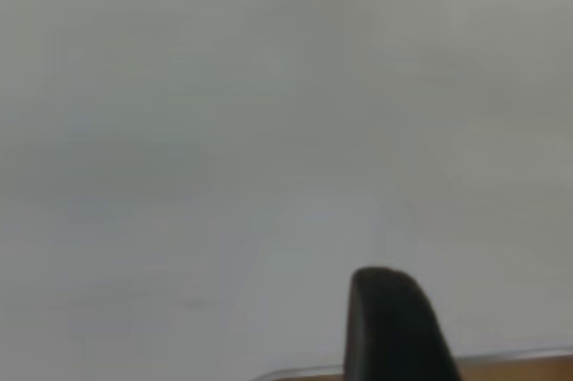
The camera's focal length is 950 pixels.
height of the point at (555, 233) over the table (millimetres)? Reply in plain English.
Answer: Relative to the table, the height of the point at (555, 233) is 0 millimeters.
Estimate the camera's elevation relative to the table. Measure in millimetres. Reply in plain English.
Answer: The camera is 471 millimeters above the table.
